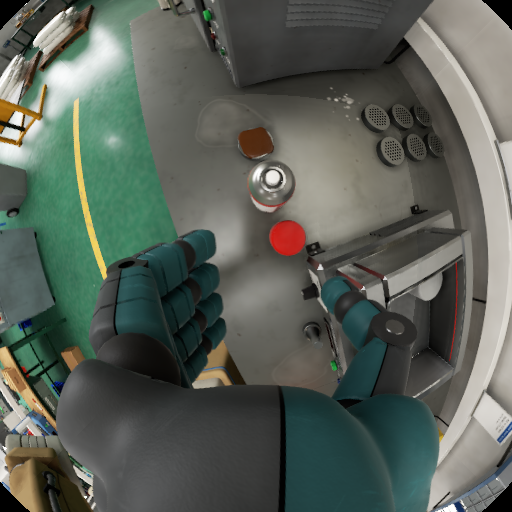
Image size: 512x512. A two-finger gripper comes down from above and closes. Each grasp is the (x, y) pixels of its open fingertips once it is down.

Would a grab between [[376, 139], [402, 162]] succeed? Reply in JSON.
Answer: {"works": true}

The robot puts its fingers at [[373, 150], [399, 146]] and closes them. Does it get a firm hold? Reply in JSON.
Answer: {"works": true}

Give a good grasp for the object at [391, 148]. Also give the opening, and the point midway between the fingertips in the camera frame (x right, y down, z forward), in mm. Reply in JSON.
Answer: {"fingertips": [[379, 136], [398, 169]], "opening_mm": 90, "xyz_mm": [312, -242, 370]}

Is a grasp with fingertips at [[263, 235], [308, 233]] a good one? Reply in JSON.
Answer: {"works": true}

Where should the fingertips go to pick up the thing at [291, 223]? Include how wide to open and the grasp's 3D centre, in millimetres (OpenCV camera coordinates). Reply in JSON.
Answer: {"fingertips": [[263, 242], [308, 231]], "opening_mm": 89, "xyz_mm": [58, -38, 392]}

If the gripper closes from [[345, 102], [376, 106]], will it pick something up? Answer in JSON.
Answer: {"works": false, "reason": "slips"}

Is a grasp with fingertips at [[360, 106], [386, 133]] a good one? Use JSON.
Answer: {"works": true}

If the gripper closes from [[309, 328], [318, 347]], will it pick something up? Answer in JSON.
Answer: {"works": true}

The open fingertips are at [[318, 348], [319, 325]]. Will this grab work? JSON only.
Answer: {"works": true}

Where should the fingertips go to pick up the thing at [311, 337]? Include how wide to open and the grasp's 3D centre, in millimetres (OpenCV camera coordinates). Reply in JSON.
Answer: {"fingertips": [[301, 343], [327, 328]], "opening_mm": 63, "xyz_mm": [123, 169, 401]}

